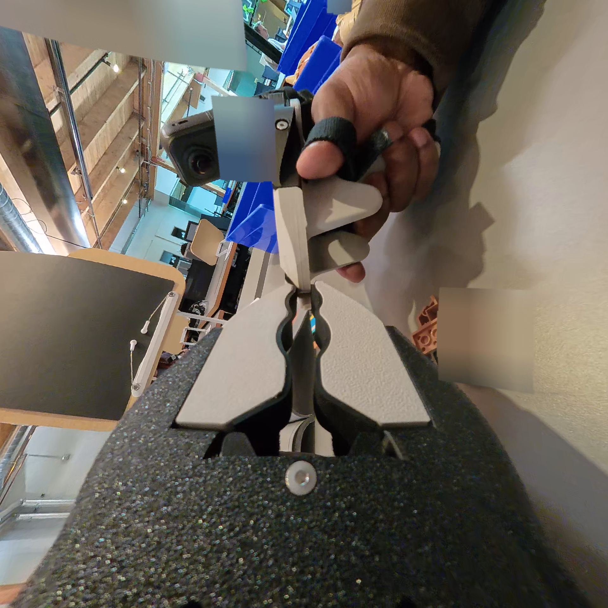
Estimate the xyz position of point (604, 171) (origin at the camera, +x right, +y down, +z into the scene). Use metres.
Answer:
(0.136, -0.060, 0.116)

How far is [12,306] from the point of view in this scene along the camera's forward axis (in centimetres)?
47.8

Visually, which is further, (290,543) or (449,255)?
(449,255)

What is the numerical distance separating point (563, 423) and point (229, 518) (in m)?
0.129

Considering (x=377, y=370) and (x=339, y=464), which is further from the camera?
(x=377, y=370)

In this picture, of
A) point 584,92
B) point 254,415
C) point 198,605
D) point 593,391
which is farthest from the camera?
point 584,92

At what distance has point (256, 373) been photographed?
0.077 metres

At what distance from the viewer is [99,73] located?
4.297 metres

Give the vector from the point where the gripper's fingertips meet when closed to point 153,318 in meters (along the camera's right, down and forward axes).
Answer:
(-0.308, 0.038, 0.380)

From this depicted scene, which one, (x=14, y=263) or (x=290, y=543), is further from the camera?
(x=14, y=263)

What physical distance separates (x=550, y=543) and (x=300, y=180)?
7.30 inches

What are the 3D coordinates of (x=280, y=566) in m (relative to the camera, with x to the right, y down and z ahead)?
(-0.004, 0.041, 0.040)

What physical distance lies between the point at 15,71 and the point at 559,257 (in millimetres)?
3269

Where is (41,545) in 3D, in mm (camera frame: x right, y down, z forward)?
(-4211, 3875, 4100)

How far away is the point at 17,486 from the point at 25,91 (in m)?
5.884

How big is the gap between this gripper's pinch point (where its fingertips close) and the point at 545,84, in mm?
190

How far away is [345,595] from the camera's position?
0.122 feet

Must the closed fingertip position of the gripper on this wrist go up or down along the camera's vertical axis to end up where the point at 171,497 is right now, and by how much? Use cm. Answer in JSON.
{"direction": "down", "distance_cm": 4.5}

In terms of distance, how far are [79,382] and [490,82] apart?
2.186 feet

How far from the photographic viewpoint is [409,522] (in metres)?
0.044

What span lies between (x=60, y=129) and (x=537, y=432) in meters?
6.029

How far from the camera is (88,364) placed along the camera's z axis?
46.2 cm

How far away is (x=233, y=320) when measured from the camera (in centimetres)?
9.9

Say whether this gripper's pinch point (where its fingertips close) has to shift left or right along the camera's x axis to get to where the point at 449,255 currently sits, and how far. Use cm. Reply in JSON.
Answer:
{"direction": "right", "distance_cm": 9.9}

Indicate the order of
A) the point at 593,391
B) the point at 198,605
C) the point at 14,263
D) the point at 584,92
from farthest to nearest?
the point at 14,263, the point at 584,92, the point at 593,391, the point at 198,605

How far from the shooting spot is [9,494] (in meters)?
4.181

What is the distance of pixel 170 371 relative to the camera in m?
0.078
